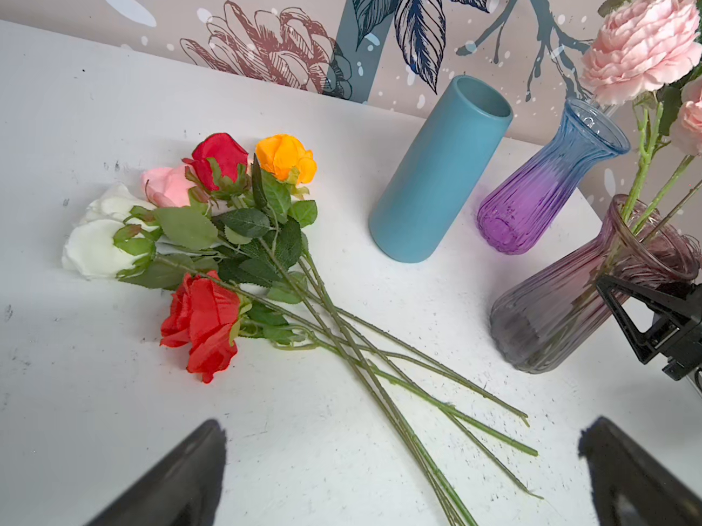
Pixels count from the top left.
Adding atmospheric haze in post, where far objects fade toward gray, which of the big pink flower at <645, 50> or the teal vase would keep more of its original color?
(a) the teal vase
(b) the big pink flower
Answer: b
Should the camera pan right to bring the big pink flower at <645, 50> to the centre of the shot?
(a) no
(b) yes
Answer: b
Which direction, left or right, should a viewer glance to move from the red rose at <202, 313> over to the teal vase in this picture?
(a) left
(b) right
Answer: b
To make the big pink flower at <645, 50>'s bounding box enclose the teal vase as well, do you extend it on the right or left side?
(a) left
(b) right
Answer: a
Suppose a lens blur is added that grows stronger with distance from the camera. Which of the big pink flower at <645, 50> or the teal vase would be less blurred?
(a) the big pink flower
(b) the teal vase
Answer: a
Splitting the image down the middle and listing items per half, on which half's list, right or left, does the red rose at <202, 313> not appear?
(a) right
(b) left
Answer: a
